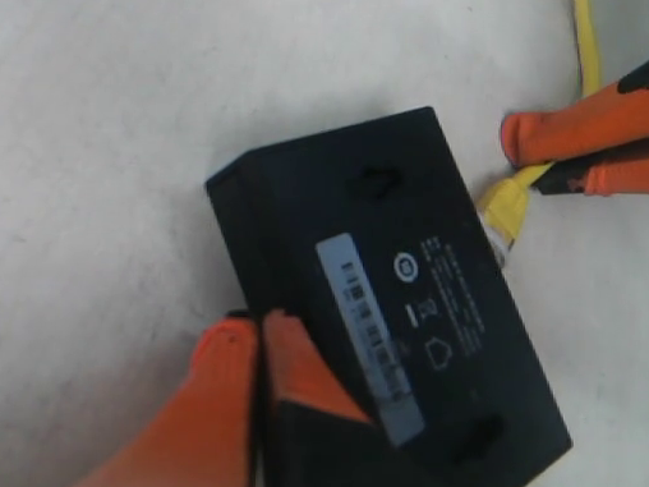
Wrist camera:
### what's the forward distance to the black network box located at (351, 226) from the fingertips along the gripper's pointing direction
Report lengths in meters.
0.013

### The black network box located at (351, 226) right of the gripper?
Yes.

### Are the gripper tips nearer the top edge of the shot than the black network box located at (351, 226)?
No.

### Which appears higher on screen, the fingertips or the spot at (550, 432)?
The fingertips.

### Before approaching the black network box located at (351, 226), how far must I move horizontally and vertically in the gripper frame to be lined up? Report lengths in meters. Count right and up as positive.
0.017, 0.021

